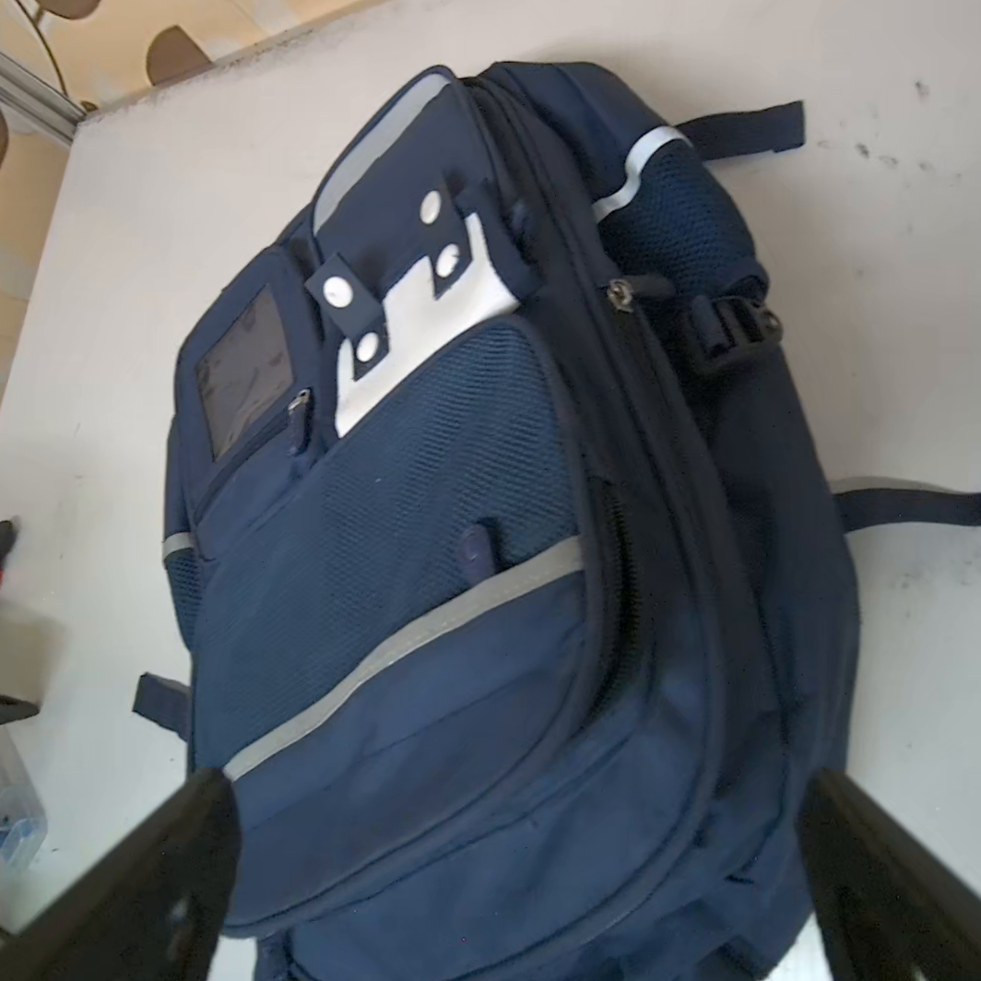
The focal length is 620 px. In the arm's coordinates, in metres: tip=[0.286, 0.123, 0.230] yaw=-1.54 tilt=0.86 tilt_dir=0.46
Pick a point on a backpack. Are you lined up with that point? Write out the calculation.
Backpack: at (475, 583)
Spot straight below the gripper: (651, 744)
Gap right in the picture ≈ -0.051 m
Gap up in the picture ≈ 0.044 m
Picture right, in the arm's axes = (cos(yaw), sin(yaw)) = (cos(-1.54), sin(-1.54)) = (0.031, -1.000)
Picture up, in the arm's axes = (-sin(yaw), cos(yaw)) = (1.000, 0.031)
Move = gap right × picture right + gap up × picture up = -0.051 × (0.031, -1.000) + 0.044 × (1.000, 0.031) = (0.042, 0.052) m
Target = tip + move = (0.286, 0.123) + (0.042, 0.052) = (0.328, 0.175) m
Distance to move = √(0.042² + 0.052²) = 0.067 m
Lined up (within 0.02 m)? 0.067 ≥ 0.02, so no
